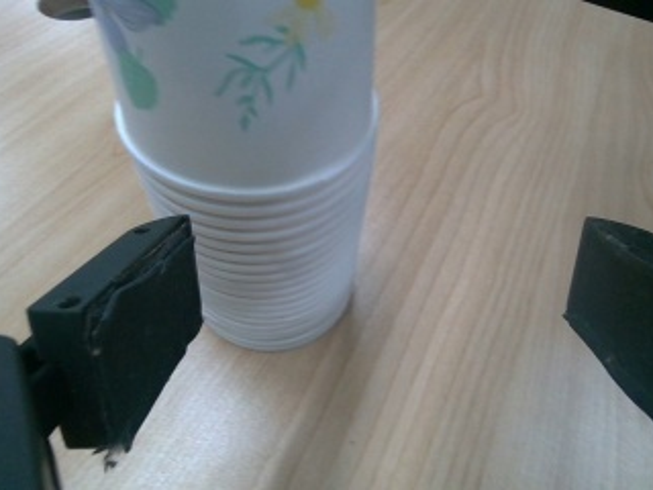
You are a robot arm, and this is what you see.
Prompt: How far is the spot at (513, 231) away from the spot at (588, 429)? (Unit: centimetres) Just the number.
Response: 10.0

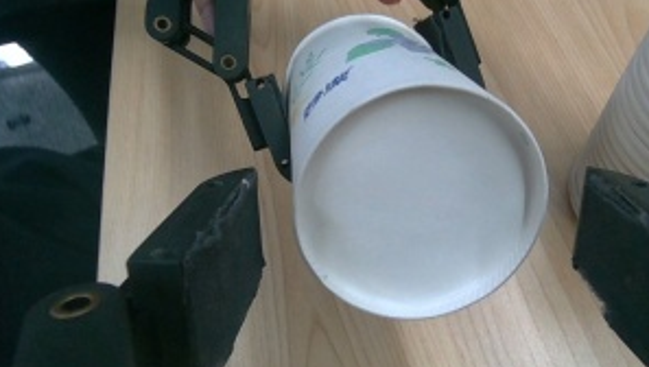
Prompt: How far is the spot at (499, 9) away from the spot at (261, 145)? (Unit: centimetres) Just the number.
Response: 22.1

